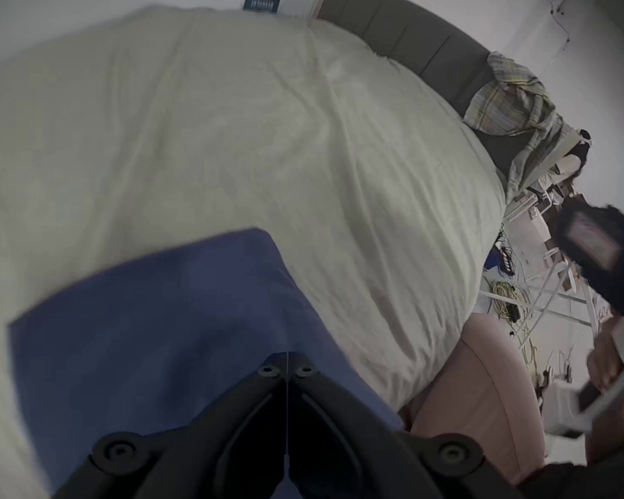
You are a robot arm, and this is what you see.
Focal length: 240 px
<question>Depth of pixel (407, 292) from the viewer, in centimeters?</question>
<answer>It's about 23.7 cm away.</answer>
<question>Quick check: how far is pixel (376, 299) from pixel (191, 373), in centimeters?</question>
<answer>Best guess: 16.6 cm.</answer>
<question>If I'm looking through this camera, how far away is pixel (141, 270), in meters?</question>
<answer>Roughly 0.138 m.</answer>
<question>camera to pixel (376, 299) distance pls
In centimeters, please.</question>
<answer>Around 21.6 cm.</answer>
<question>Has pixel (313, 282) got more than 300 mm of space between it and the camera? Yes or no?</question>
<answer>no</answer>
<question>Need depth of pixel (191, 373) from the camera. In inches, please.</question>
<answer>Roughly 5.0 in.</answer>
